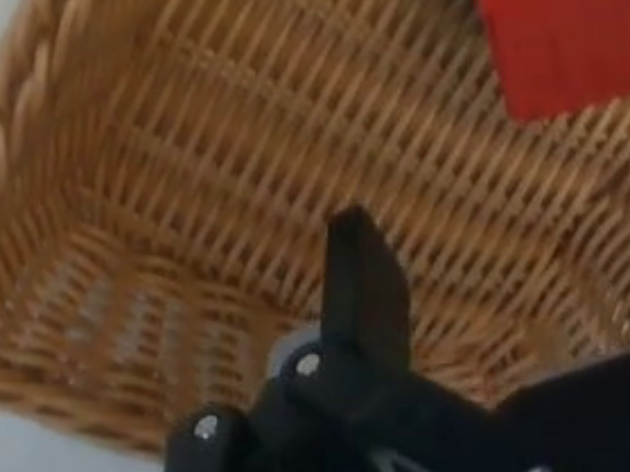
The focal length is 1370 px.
range to point [21, 23]:
30.0 centimetres
depth reading for point [292, 195]:
37.7 centimetres
point [590, 39]/point [95, 238] farther from lens:
Point [95, 238]
point [107, 62] → point [21, 23] length:
4.1 centimetres
